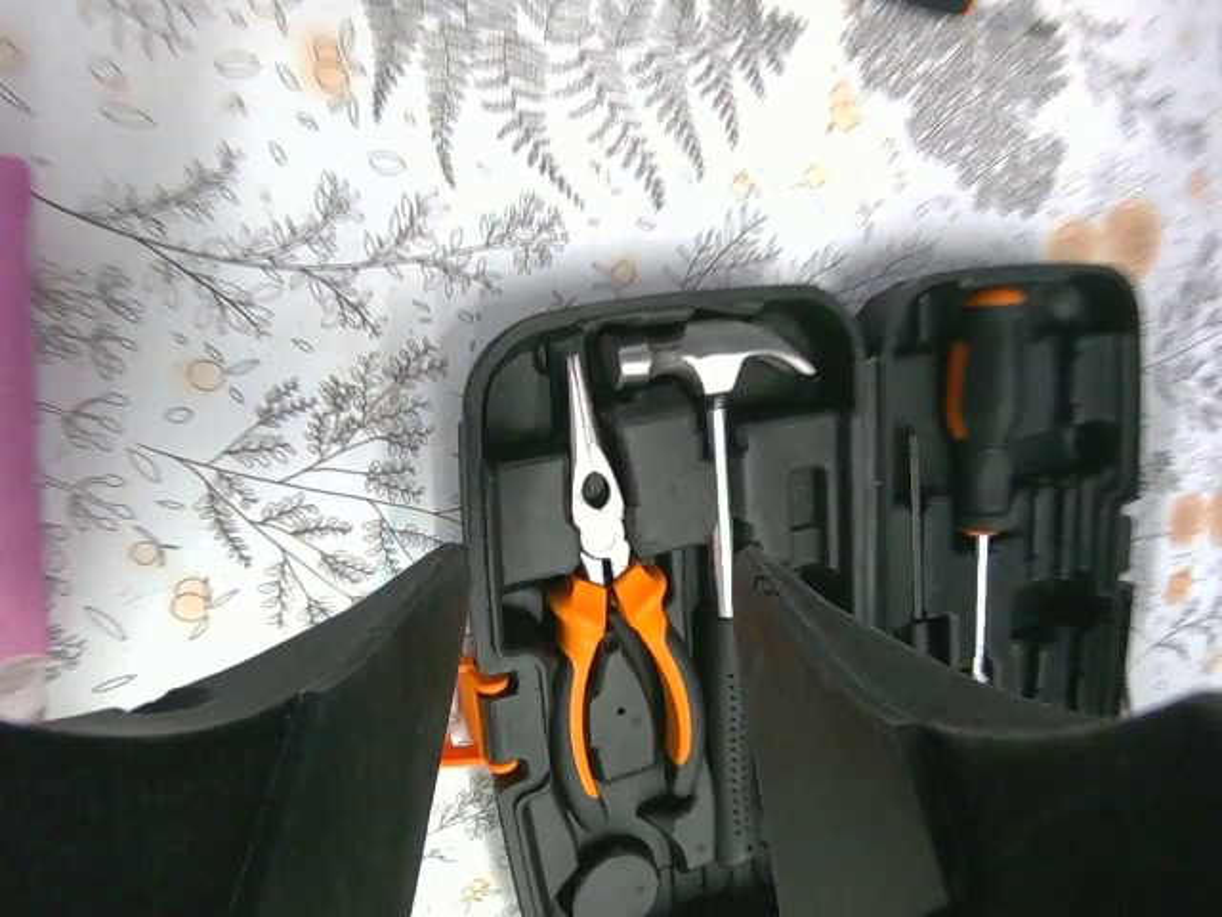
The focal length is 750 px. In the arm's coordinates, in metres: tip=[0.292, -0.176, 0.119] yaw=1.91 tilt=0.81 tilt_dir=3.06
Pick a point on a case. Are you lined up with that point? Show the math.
Case: pixel (825, 501)
Going straight down, the gripper lands at: (496, 493)
Offset right in the picture: about 0.124 m
Offset up in the picture: about -0.012 m
Picture right, in the arm's axes = (cos(yaw), sin(yaw)) = (cos(1.91), sin(1.91)) = (-0.333, 0.943)
Picture up, in the arm's axes = (-sin(yaw), cos(yaw)) = (-0.943, -0.333)
Move = offset right * picture right + offset up * picture up = 0.124 * (-0.333, 0.943) + (-0.012) * (-0.943, -0.333) = (-0.030, 0.121) m
Goal = tip + move = (0.292, -0.176) + (-0.030, 0.121) = (0.262, -0.055) m
Distance to move = sqrt((-0.030)^2 + 0.121^2) = 0.125 m
Lined up (within 0.02 m)? 0.125 >= 0.02, so no
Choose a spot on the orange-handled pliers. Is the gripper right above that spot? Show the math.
Orange-handled pliers: pixel (579, 602)
Going straight down, the gripper lands at: (496, 493)
Offset right in the picture: about 0.027 m
Offset up in the picture: about -0.039 m
Picture right, in the arm's axes = (cos(yaw), sin(yaw)) = (cos(1.91), sin(1.91)) = (-0.333, 0.943)
Picture up, in the arm's axes = (-sin(yaw), cos(yaw)) = (-0.943, -0.333)
Move = offset right * picture right + offset up * picture up = 0.027 * (-0.333, 0.943) + (-0.039) * (-0.943, -0.333) = (0.028, 0.038) m
Goal = tip + move = (0.292, -0.176) + (0.028, 0.038) = (0.320, -0.138) m
Distance to move = sqrt(0.028^2 + 0.038^2) = 0.047 m
Lined up (within 0.02 m)? 0.047 >= 0.02, so no
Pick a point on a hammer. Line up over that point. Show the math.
Hammer: pixel (707, 354)
Going straight down, the gripper lands at: (496, 493)
Offset right in the picture: about 0.073 m
Offset up in the picture: about 0.041 m
Picture right, in the arm's axes = (cos(yaw), sin(yaw)) = (cos(1.91), sin(1.91)) = (-0.333, 0.943)
Picture up, in the arm's axes = (-sin(yaw), cos(yaw)) = (-0.943, -0.333)
Move = offset right * picture right + offset up * picture up = 0.073 * (-0.333, 0.943) + 0.041 * (-0.943, -0.333) = (-0.063, 0.055) m
Goal = tip + move = (0.292, -0.176) + (-0.063, 0.055) = (0.229, -0.121) m
Distance to move = sqrt((-0.063)^2 + 0.055^2) = 0.084 m
Lined up already (within 0.02 m)? 0.084 >= 0.02, so no
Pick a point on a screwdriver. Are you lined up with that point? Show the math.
Screwdriver: pixel (990, 342)
Going straight down, the gripper lands at: (496, 493)
Offset right in the picture: about 0.192 m
Offset up in the picture: about 0.047 m
Picture right, in the arm's axes = (cos(yaw), sin(yaw)) = (cos(1.91), sin(1.91)) = (-0.333, 0.943)
Picture up, in the arm's axes = (-sin(yaw), cos(yaw)) = (-0.943, -0.333)
Move = offset right * picture right + offset up * picture up = 0.192 * (-0.333, 0.943) + 0.047 * (-0.943, -0.333) = (-0.108, 0.165) m
Goal = tip + move = (0.292, -0.176) + (-0.108, 0.165) = (0.184, -0.011) m
Distance to move = sqrt((-0.108)^2 + 0.165^2) = 0.197 m
Lined up (within 0.02 m)? 0.197 >= 0.02, so no
